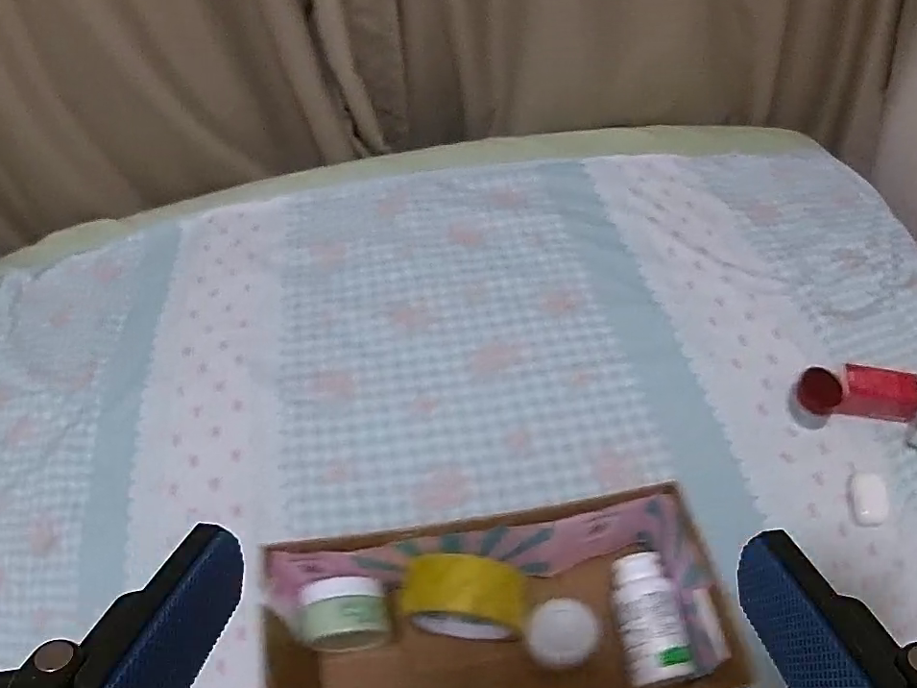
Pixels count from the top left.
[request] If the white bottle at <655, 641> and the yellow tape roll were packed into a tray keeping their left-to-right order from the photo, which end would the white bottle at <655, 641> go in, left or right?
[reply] right
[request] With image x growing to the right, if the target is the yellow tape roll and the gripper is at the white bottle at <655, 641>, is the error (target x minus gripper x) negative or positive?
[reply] negative
